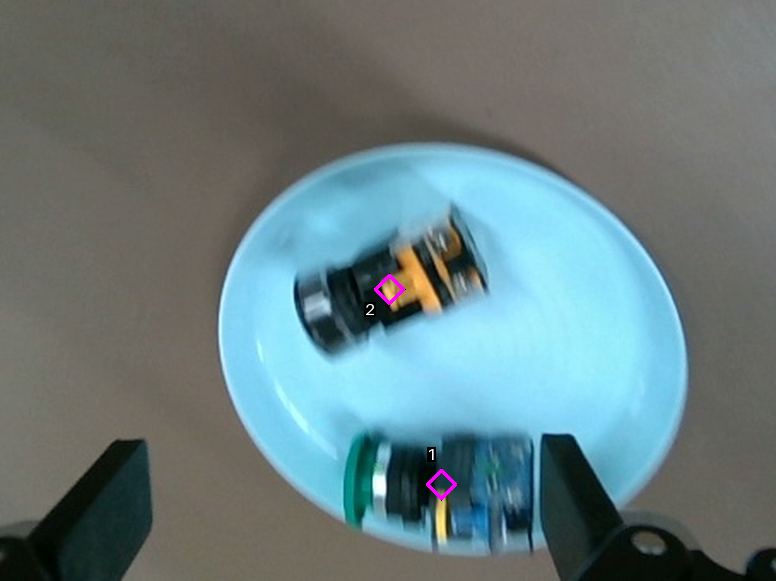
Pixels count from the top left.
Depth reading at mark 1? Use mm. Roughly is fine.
267
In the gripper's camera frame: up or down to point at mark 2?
up
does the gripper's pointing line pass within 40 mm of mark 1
No.
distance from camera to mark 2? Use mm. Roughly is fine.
232
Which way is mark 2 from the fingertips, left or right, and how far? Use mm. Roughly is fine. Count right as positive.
10
